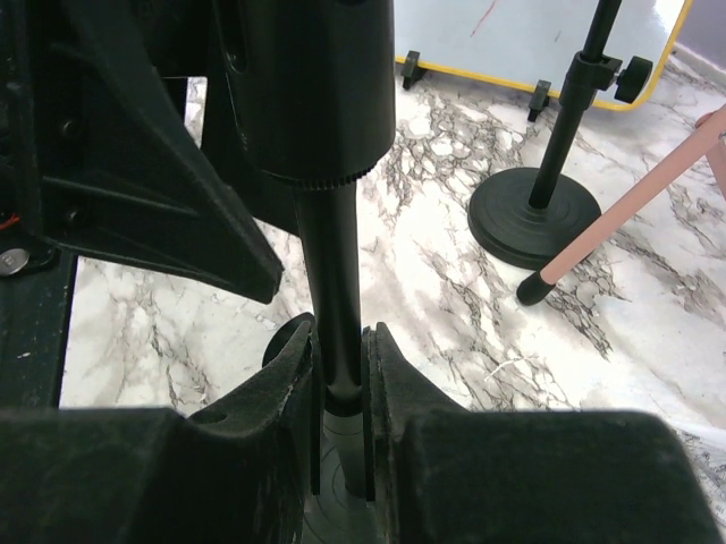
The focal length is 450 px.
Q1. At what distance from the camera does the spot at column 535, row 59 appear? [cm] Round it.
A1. Looks like 46 centimeters.

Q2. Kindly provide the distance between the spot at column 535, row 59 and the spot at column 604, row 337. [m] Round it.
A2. The distance is about 0.31 meters.

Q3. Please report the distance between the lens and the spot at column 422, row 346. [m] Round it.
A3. Estimated at 0.32 meters.

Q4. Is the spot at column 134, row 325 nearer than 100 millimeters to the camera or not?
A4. no

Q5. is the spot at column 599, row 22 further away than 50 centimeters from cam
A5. no

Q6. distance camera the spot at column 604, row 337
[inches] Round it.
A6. Close to 13 inches.

